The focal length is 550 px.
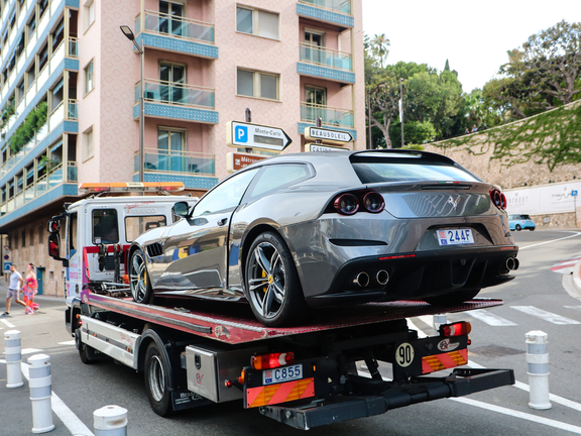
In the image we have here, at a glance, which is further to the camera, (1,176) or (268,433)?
(1,176)

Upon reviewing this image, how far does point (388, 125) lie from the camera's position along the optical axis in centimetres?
6248

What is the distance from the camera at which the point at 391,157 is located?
439 cm

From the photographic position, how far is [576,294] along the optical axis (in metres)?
13.3

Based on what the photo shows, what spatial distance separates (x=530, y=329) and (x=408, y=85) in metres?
57.3

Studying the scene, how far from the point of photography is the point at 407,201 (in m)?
3.84

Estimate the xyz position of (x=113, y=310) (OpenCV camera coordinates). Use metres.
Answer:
(-2.11, 1.10, 6.59)

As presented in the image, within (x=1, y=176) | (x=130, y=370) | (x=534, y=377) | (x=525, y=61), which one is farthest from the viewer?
(x=525, y=61)

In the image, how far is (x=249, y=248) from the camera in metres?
4.43

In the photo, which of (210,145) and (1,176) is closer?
(210,145)

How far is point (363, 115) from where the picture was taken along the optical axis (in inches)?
1120

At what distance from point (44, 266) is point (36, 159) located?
605 centimetres

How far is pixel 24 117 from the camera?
34257 mm

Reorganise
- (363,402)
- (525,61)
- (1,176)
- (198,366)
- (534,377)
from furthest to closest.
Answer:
(525,61), (1,176), (534,377), (198,366), (363,402)

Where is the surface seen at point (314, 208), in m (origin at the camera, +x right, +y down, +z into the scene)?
(0.16, -0.07, 3.84)

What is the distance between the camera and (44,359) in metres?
5.14

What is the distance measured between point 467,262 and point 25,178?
34.6 metres

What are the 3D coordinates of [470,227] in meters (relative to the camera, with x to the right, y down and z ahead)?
(1.30, 0.07, 4.02)

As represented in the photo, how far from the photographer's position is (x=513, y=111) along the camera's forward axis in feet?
181

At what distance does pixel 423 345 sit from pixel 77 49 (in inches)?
983

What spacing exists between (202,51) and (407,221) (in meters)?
21.4

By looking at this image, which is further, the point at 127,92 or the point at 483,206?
the point at 127,92

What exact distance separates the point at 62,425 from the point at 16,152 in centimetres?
3510
